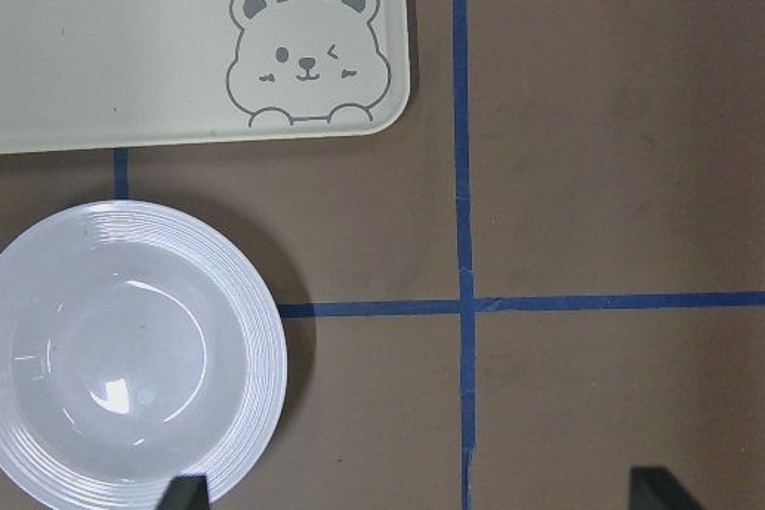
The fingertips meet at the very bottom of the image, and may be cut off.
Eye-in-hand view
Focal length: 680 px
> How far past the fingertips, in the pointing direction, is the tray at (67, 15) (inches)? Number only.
13.3
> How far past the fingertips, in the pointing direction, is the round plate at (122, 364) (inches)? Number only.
12.7
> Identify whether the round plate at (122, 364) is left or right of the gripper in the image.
left
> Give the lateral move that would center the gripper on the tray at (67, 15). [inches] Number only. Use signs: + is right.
-8.7
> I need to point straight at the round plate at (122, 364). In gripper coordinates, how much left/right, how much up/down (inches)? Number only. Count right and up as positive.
-7.3, -2.4
